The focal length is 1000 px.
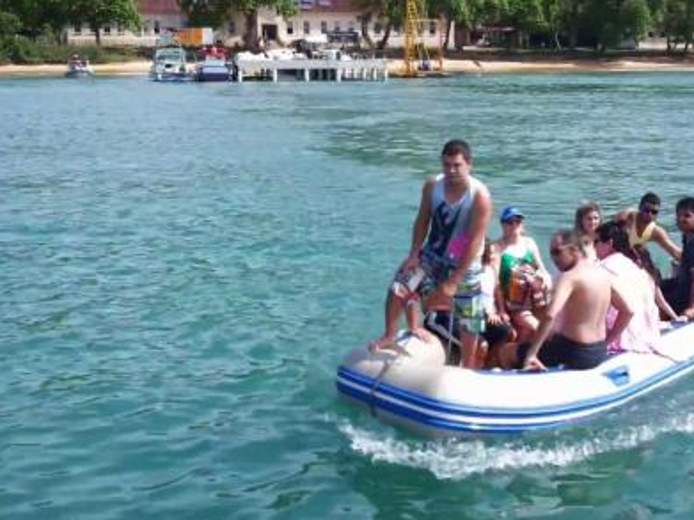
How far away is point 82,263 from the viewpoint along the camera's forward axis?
15661mm

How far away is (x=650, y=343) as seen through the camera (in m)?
9.83

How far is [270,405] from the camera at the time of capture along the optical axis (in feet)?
31.9

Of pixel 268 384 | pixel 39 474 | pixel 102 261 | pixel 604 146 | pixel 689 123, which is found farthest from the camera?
pixel 689 123

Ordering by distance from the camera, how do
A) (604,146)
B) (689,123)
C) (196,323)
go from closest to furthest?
(196,323) → (604,146) → (689,123)

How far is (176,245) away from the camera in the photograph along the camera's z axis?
673 inches

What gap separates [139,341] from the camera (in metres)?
11.7

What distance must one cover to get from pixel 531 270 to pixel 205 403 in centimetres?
342

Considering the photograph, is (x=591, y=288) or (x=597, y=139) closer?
(x=591, y=288)

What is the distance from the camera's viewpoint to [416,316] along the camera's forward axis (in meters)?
9.23

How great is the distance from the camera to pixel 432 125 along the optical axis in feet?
134

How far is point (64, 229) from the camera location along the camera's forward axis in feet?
60.5

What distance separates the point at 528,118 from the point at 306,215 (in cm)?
2653

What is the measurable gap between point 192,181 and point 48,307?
39.6ft

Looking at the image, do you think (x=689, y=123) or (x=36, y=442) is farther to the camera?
(x=689, y=123)

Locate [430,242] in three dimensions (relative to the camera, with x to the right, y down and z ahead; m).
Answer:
(0.71, -0.15, 8.56)

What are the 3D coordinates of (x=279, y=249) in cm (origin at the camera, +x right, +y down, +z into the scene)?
(-113, -18, 1668)

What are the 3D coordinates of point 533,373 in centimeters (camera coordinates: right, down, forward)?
(163, 99, 876)

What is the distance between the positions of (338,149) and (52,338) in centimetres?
2048

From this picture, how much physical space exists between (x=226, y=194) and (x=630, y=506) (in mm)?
16156

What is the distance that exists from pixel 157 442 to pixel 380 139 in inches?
1052

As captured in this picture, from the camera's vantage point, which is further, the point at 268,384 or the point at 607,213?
the point at 607,213

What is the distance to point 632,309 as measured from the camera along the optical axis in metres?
9.32
